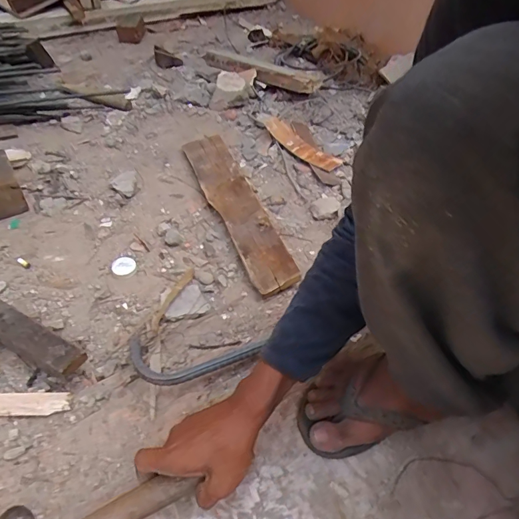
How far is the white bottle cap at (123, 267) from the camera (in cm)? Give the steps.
Endpoints: (110, 266), (136, 266)
Actual size ≈ 4.4 cm
Apparent size = 136 - 110 = 26 px
Focal length ≈ 410 px
Depth = focal length · actual size / apparent size = 410 · 4.4 / 26 = 69.4 cm
